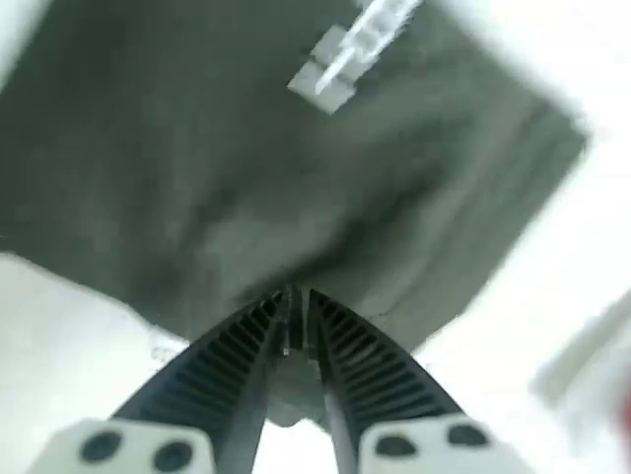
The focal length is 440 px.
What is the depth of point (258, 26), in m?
0.15
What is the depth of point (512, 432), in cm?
20.5
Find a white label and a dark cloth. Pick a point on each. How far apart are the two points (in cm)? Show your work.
White label: pixel (340, 64), depth ≈ 15.5 cm
Dark cloth: pixel (297, 178), depth ≈ 16.5 cm
Gap across the image ≈ 4.1 cm
Depth gap = 16.5 − 15.5 = 1.0 cm
Straight-line distance = √(gap across the image² + depth gap²) = √(4.1² + 1.0²) = 4.2 cm
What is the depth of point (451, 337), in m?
0.19
